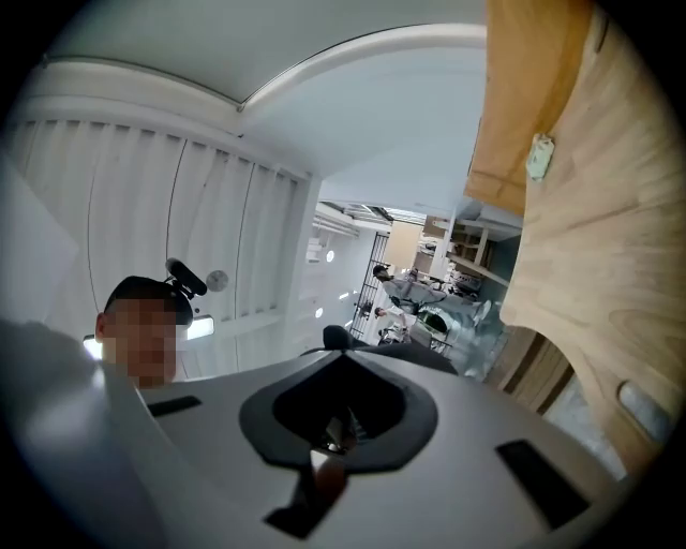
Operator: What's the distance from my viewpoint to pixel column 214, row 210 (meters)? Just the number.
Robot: 1.24
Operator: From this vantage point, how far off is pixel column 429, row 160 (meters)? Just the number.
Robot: 0.94
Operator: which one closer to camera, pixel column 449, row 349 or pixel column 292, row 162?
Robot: pixel column 292, row 162
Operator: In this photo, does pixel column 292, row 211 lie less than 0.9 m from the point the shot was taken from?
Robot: No.
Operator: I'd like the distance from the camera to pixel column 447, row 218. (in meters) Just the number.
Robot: 1.99
